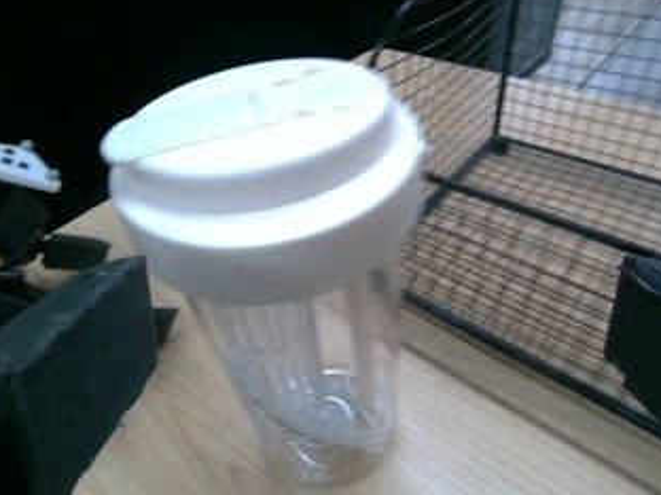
How wide does the white lid measure? Report lengths in inches.
about 3.1 in
